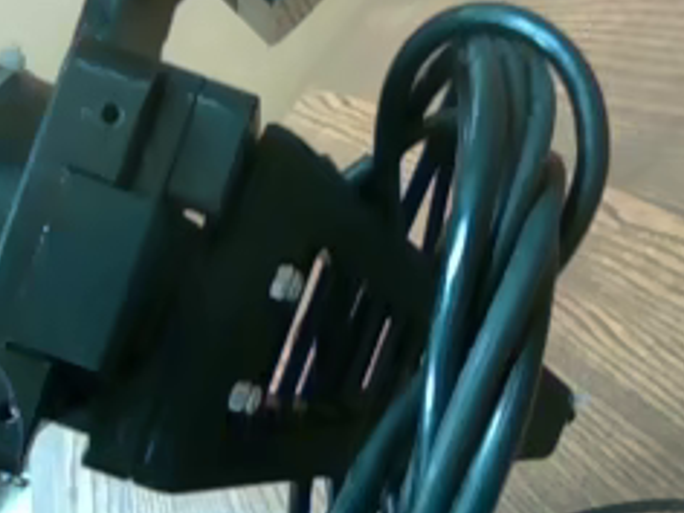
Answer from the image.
Input: At what distance from the camera does the point at column 140, row 398 appear?
Output: 15.6 cm
Input: For this image, determine the depth of the point at column 178, row 381.
Output: 15.7 cm
Input: Less than 20 cm from the camera: is that where the point at column 218, row 265 is? Answer yes or no.
Output: yes
